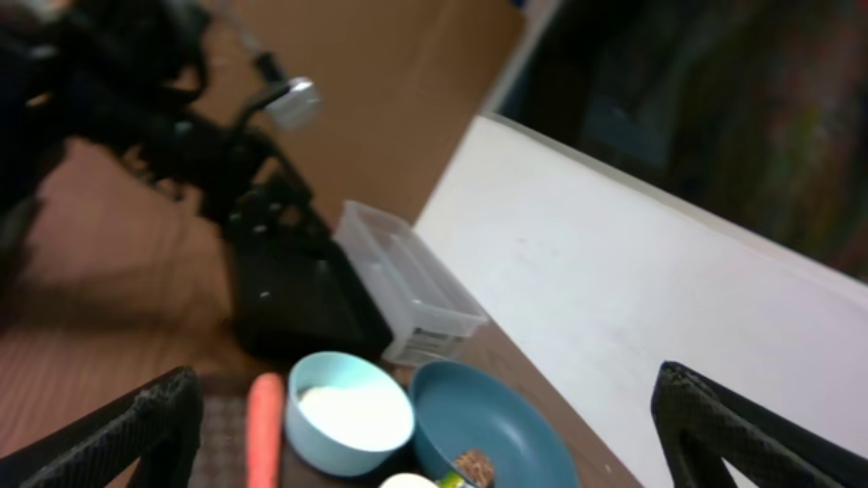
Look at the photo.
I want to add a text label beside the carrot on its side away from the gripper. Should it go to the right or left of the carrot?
left

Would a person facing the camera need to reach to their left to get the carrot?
no

